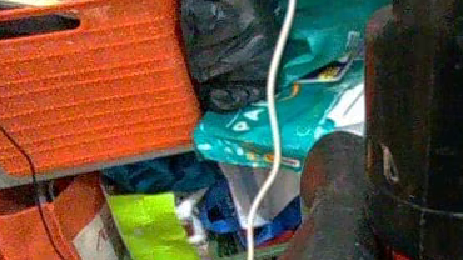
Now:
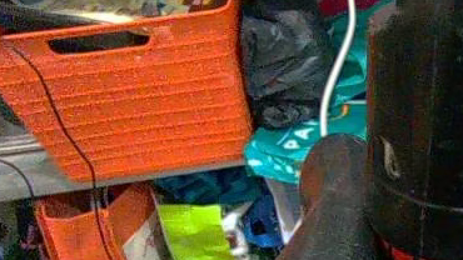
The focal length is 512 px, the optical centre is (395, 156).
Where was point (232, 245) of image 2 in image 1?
[189, 233]
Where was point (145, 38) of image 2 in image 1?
[76, 21]
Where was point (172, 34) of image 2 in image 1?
[105, 16]
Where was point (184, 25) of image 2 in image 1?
[118, 7]
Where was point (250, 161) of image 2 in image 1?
[200, 146]
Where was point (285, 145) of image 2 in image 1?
[235, 127]
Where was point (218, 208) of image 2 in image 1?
[171, 196]
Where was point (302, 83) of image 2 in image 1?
[248, 63]
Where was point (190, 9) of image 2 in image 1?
out of view
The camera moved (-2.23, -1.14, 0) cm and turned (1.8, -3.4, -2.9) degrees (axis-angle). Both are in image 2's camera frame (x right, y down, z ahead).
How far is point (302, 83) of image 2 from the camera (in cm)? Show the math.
Match in image 1: (248, 63)
Lens distortion: small
Corrected for the turn = (248, 63) rotated by (-1.8, 3.4, 2.9) degrees = (285, 74)
Shift in x = 285 - 302 = -17 px
Pixels from centre = 285 - 395 = -110 px
Depth = (focal length * move right - pixels from centre * move ahead) / shift = (512 * (-2.23) - (-110) * 0) / (-17) = (-1141.76 - 0) / (-17) = -1141.76 / (-17) = 67.2 cm
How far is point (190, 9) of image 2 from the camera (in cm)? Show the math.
Match in image 1: out of view, so can't triangulate
Depth by eye ~ 66.6 cm
